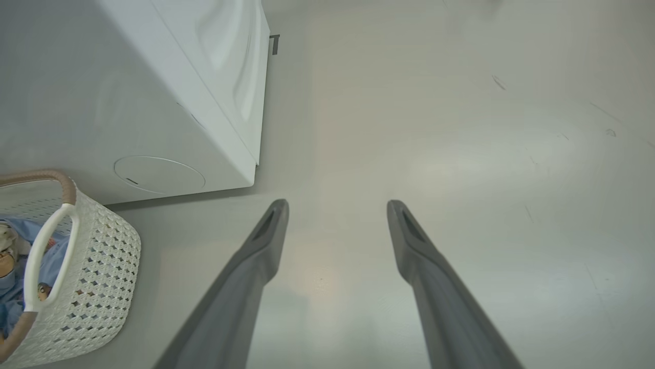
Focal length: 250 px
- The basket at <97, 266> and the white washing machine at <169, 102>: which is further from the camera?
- The basket.
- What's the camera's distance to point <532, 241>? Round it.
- 32 cm.
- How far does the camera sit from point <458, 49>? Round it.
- 50 cm.
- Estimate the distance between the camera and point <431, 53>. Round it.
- 51 cm.
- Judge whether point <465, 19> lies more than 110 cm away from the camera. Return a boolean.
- False
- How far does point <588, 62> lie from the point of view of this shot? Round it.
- 45 cm.
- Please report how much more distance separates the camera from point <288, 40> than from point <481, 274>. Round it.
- 27 cm.
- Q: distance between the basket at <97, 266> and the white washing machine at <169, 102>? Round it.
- 22 cm.
